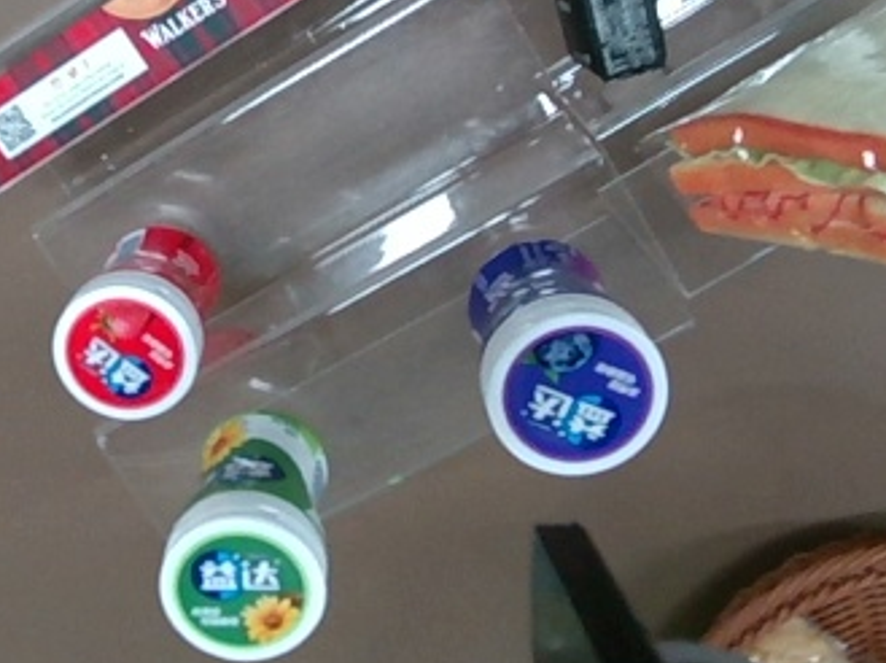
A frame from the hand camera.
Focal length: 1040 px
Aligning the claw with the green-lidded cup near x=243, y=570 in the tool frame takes 0.01 metres to the left and 0.10 metres down.
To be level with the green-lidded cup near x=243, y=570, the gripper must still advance 0.17 metres.
